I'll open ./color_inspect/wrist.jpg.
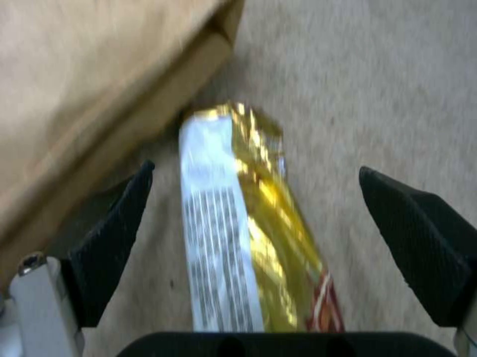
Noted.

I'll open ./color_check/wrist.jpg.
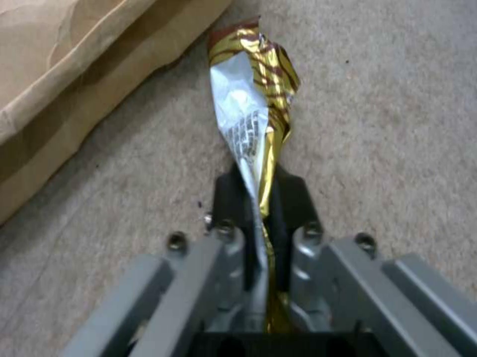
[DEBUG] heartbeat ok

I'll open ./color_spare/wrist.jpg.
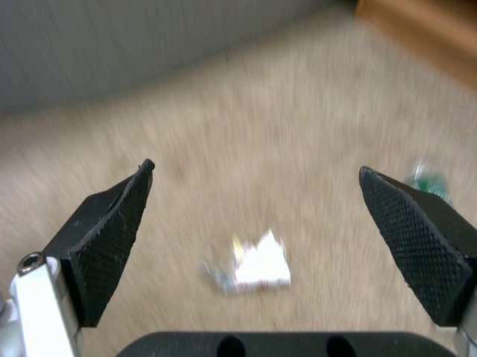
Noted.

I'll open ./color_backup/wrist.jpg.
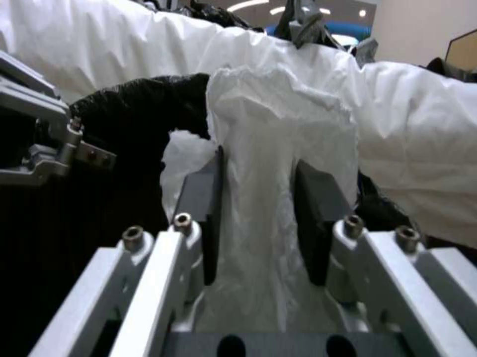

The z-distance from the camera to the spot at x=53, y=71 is 47.3 centimeters.
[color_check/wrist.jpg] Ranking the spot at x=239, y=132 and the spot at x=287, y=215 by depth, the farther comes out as the spot at x=239, y=132.
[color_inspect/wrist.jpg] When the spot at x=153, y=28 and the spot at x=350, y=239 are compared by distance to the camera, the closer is the spot at x=153, y=28.
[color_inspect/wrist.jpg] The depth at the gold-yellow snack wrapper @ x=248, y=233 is 11.2 centimeters.
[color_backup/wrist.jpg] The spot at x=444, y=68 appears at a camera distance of 45.4 centimeters.
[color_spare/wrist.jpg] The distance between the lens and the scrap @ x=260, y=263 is 25.5 centimeters.
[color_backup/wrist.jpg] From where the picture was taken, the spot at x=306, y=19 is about 42.3 centimeters away.
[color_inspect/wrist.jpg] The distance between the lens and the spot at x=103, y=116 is 10.3 centimeters.
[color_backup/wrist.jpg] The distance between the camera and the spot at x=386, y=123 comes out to 41.0 centimeters.
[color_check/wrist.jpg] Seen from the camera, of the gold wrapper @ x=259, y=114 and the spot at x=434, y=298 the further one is the gold wrapper @ x=259, y=114.
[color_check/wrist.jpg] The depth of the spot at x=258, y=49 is 13.0 centimeters.
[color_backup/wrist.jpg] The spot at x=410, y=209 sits 44.0 centimeters from the camera.
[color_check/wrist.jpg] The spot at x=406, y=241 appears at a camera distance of 13.8 centimeters.
